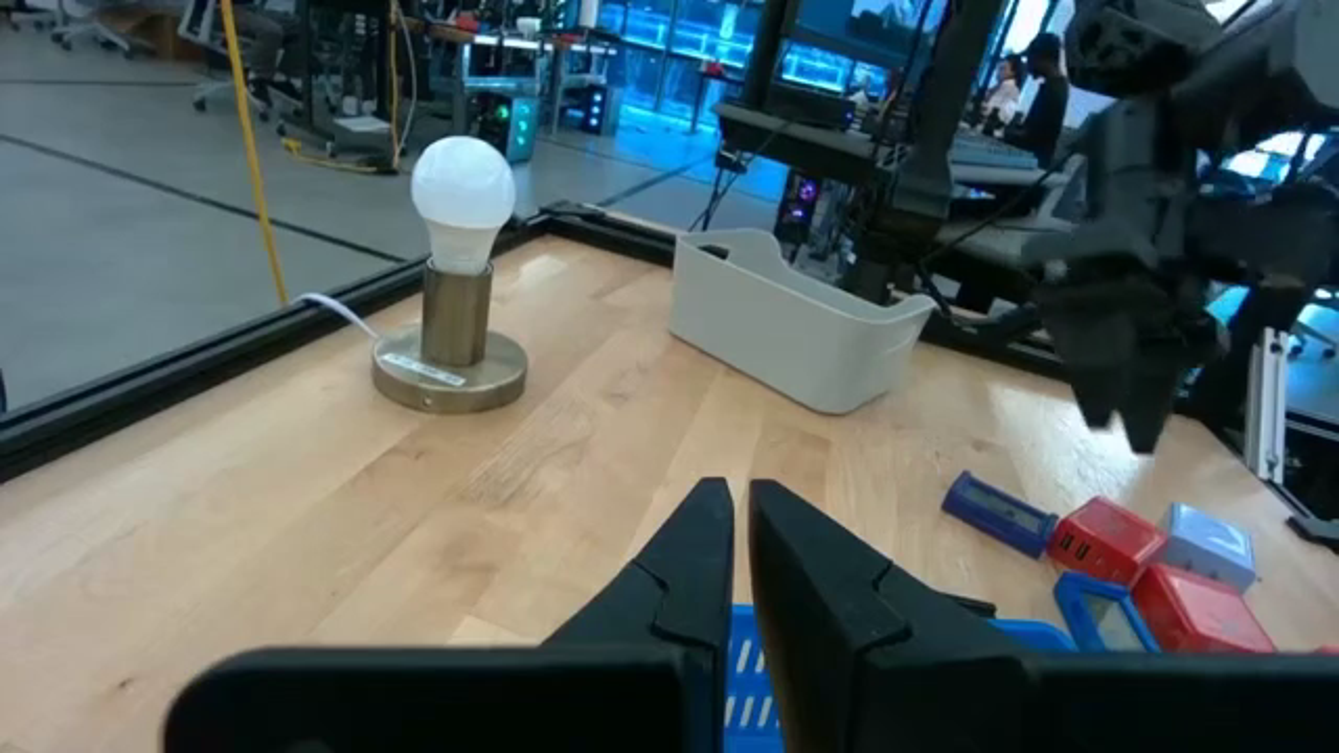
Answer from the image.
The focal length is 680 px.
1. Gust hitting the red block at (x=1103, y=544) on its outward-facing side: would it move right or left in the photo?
left
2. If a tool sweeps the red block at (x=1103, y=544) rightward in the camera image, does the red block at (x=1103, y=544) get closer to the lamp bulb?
no
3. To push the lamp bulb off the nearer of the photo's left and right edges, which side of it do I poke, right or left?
right
